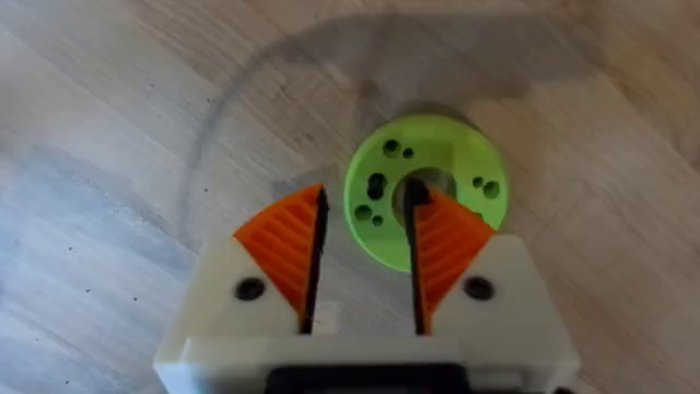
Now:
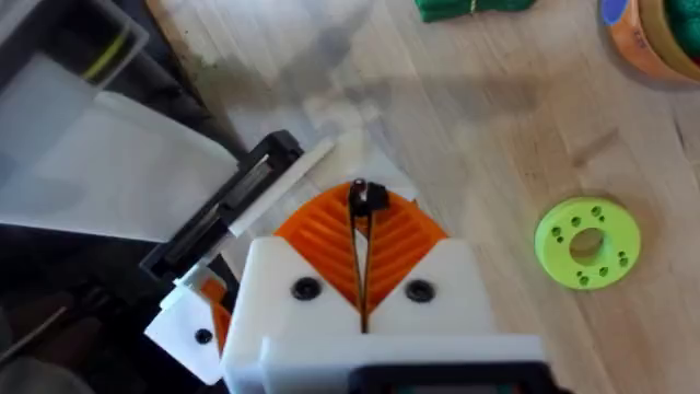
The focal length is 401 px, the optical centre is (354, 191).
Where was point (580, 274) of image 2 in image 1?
hidden
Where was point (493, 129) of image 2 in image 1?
[207, 91]
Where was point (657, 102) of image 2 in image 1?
out of view
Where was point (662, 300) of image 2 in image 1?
[586, 231]
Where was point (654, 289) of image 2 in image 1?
[567, 221]
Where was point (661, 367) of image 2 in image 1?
[628, 321]
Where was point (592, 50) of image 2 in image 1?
out of view
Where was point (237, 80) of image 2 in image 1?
out of view
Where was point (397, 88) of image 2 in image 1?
[29, 93]
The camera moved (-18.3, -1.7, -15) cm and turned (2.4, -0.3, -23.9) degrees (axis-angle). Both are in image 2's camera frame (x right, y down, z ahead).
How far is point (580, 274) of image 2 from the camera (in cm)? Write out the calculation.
Same point in image 1: hidden, so can't triangulate
Estimated depth ~ 37.8 cm
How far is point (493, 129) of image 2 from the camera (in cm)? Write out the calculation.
Same point in image 1: (207, 91)
Lens distortion: small
Corrected for the turn = (207, 91) rotated by (-2.4, 0.3, 23.9) degrees = (260, 59)
Parallax in x = 260 - 493 = -233 px
Pixels from centre = 260 - 354 = -94 px
Depth = (focal length * move right - pixels from centre * move ahead) / parallax = (401 * (-18.3) - (-94) * (-15)) / (-233) = (-7338.3 - 1410) / (-233) = -8748.3 / (-233) = 37.5 cm
